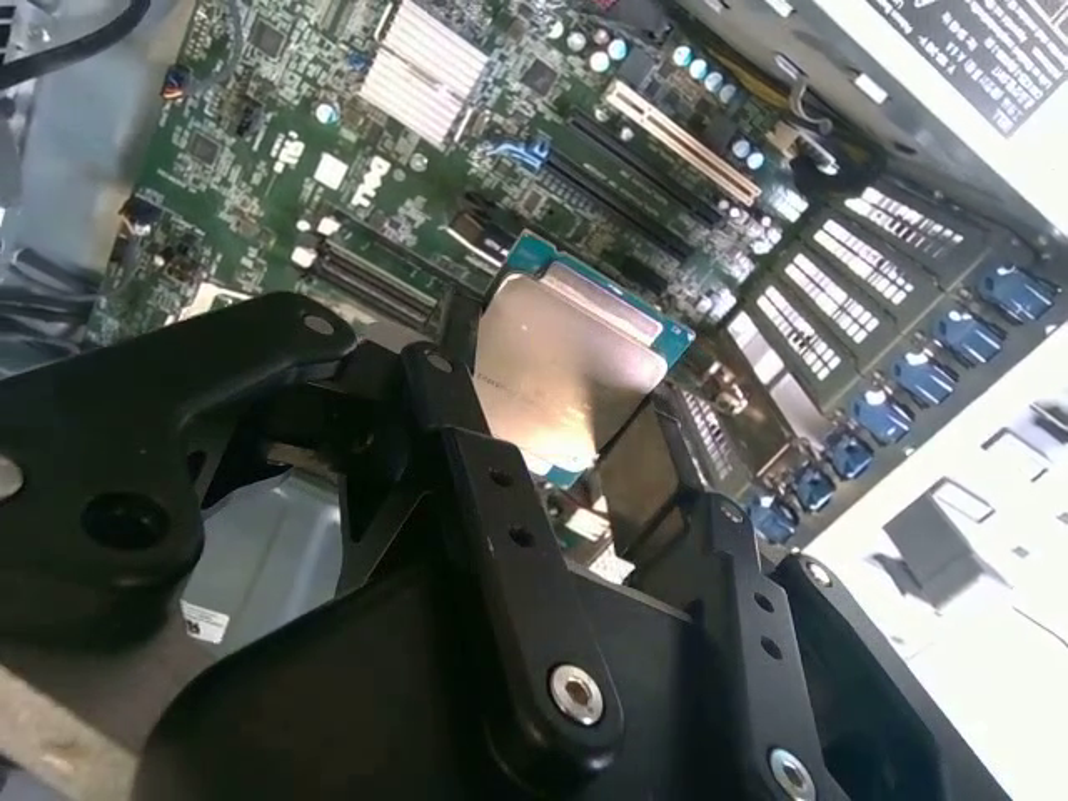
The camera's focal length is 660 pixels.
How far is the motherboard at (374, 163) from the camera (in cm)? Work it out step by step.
Actual size: about 30.2 cm
Opposite edges: (145, 172), (788, 148)
Apparent size = sqrt((788 - 145)^2 + (172 - 148)^2) = 643 px
Depth = focal length * actual size / apparent size = 660 * 30.2 / 643 = 31.0 cm
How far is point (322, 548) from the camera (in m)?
0.391
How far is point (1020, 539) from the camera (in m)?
0.494
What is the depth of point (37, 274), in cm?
34.9
